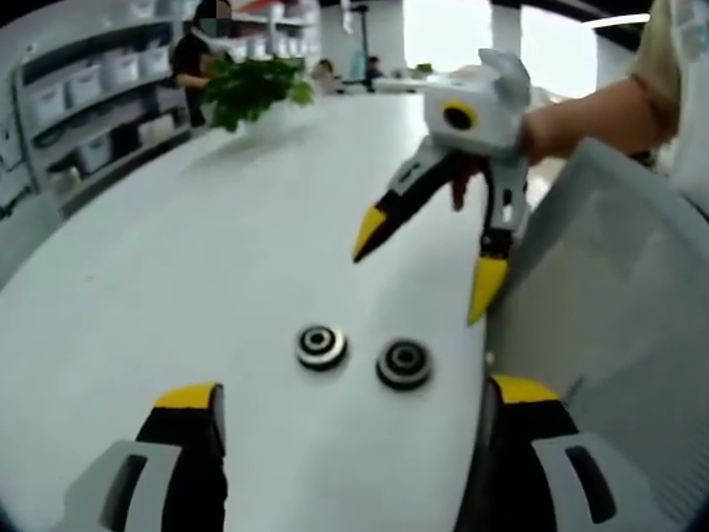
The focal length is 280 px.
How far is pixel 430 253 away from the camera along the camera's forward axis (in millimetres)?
331

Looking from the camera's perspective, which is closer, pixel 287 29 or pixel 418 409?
pixel 418 409

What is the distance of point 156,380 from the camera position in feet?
0.678

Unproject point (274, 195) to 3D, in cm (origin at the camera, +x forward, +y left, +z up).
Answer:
(47.6, 14.4, 12.6)

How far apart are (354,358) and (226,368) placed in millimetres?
118

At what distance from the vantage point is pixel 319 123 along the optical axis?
0.926m

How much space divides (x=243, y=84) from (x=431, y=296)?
724mm

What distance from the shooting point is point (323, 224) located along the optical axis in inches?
15.43

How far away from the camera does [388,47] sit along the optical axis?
3.648 m

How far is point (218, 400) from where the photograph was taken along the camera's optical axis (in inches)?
3.59

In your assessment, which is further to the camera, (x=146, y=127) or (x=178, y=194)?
(x=146, y=127)

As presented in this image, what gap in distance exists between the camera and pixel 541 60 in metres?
2.960

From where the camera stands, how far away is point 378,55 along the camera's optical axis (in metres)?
3.760

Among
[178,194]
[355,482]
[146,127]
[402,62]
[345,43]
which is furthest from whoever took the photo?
[402,62]

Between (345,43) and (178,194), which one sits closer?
(178,194)

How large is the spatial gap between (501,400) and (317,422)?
15.1cm

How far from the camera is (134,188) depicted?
0.647m

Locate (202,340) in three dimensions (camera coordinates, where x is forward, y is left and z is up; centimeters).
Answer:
(24.7, 15.4, -7.7)

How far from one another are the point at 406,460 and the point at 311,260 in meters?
0.244

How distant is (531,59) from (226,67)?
17.021 feet

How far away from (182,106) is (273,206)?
9.000 feet

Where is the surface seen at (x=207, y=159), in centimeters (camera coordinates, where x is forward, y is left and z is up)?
(72.7, 45.2, 32.6)

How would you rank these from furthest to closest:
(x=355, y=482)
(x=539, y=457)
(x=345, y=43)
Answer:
(x=345, y=43)
(x=355, y=482)
(x=539, y=457)
